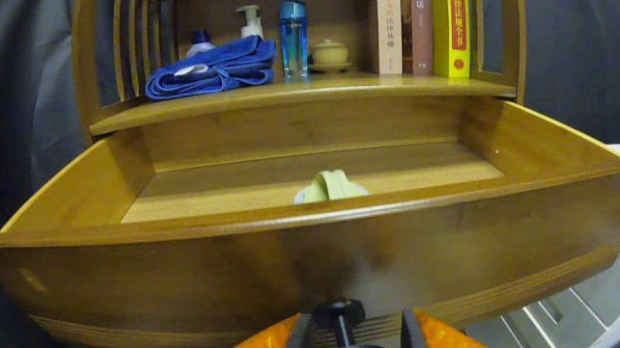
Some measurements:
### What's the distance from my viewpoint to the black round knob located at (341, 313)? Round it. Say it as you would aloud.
Fourteen centimetres

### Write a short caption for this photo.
Gripper at an open wooden drawer

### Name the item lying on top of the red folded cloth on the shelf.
The cloth is blue; a white object is on it.

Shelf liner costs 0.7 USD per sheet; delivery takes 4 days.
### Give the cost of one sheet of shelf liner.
0.7 USD

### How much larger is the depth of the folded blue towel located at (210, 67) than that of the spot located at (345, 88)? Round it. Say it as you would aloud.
Ten centimetres

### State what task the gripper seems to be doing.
Opening or closing a drawer

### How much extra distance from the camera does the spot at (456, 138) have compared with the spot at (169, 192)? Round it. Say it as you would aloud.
Seven centimetres

